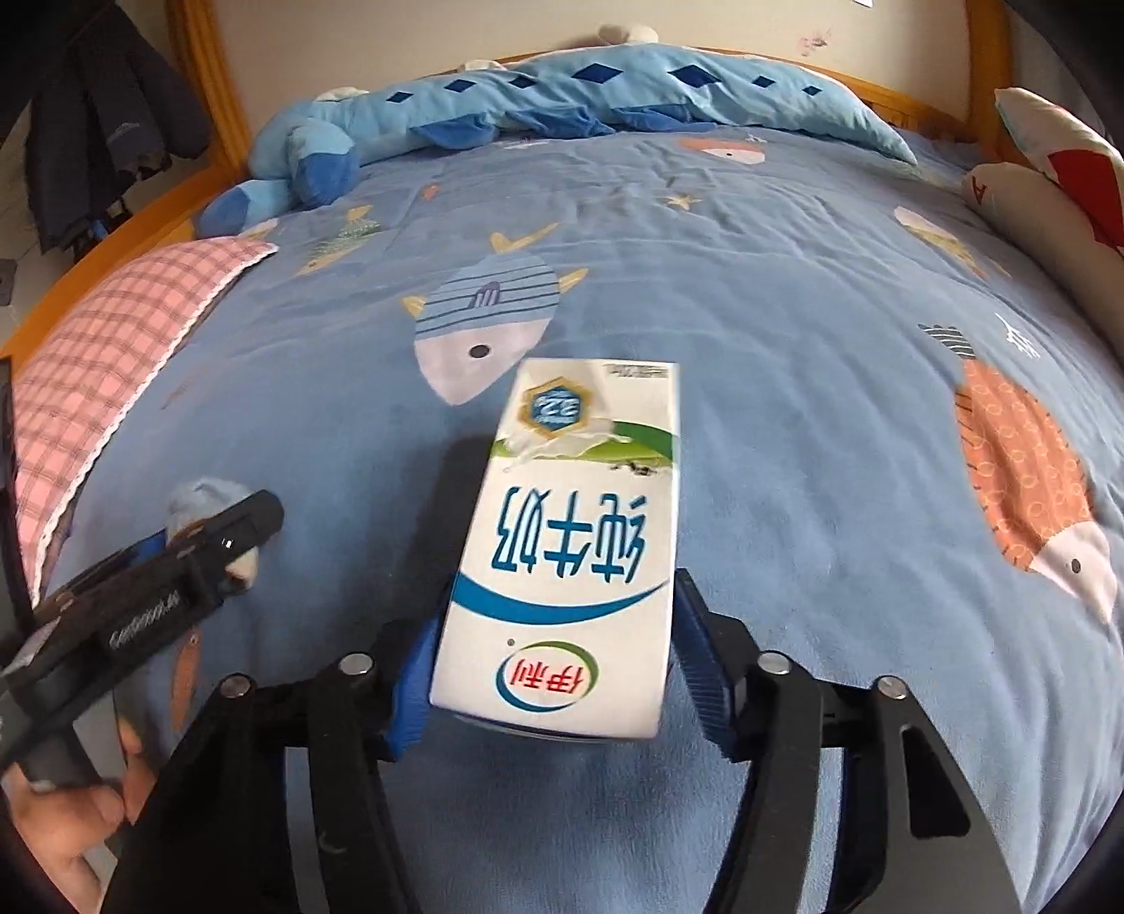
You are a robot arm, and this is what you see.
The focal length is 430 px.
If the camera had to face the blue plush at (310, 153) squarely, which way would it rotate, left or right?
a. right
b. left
b
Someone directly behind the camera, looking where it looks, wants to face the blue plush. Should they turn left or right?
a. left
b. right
a
